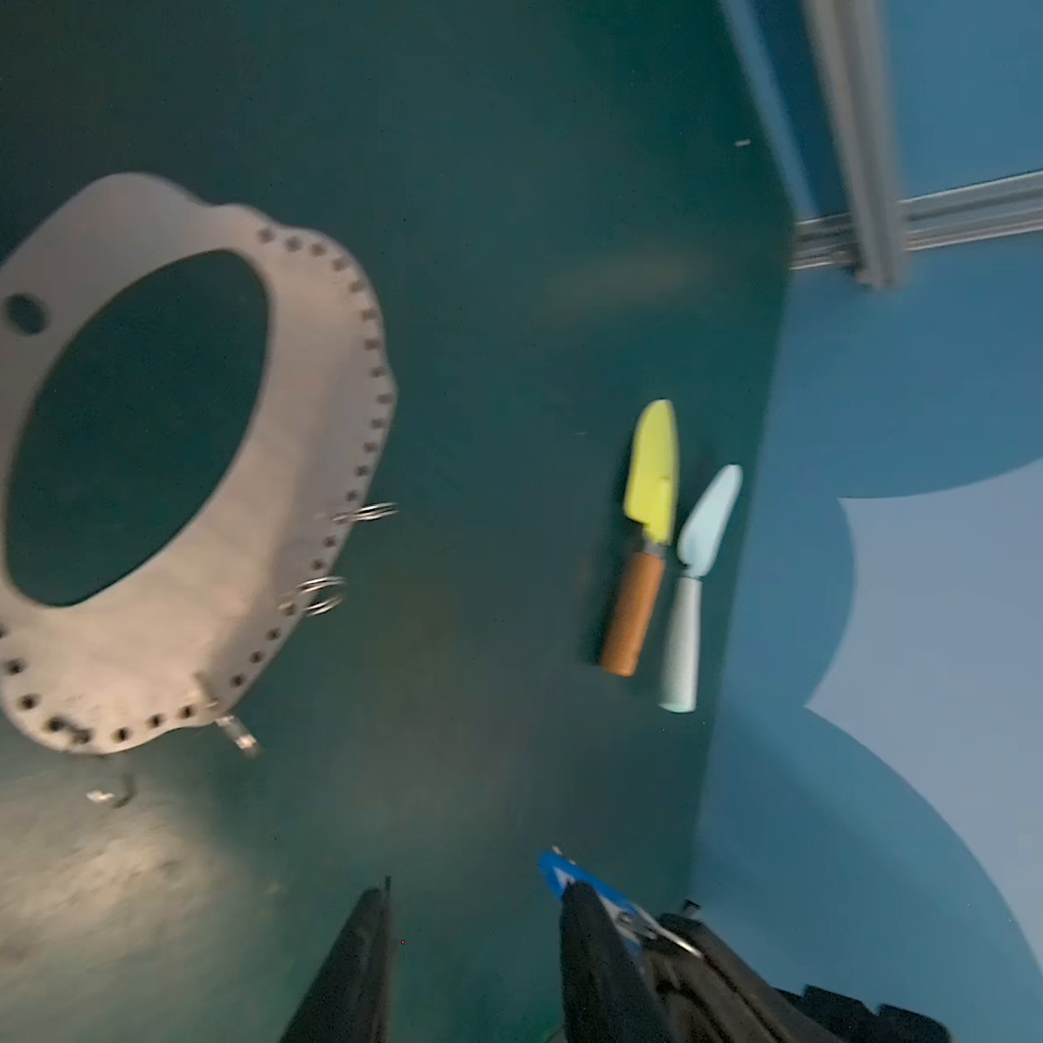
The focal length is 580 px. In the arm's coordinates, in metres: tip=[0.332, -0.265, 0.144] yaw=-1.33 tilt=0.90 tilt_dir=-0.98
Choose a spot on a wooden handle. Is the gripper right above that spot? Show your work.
Wooden handle: at (642, 577)
Spot straight below the gripper: (132, 702)
Error right in the picture ≈ 0.306 m
Error up in the picture ≈ -0.007 m (measured parallel to the ground, though from here the point appears above the landing spot)
Picture right, in the arm's axes = (cos(yaw), sin(yaw)) = (cos(-1.33), sin(-1.33)) = (0.238, -0.971)
Picture up, in the arm's axes = (-sin(yaw), cos(yaw)) = (0.971, 0.238)
Move = error right × picture right + error up × picture up = 0.306 × (0.238, -0.971) + (-0.007) × (0.971, 0.238) = (0.066, -0.299) m
New position = tip + move = (0.332, -0.265) + (0.066, -0.299) = (0.398, -0.564) m
Length of the move = √(0.066² + (-0.299)²) = 0.306 m
Lined up (within 0.02 m)? 0.306 ≥ 0.02, so no
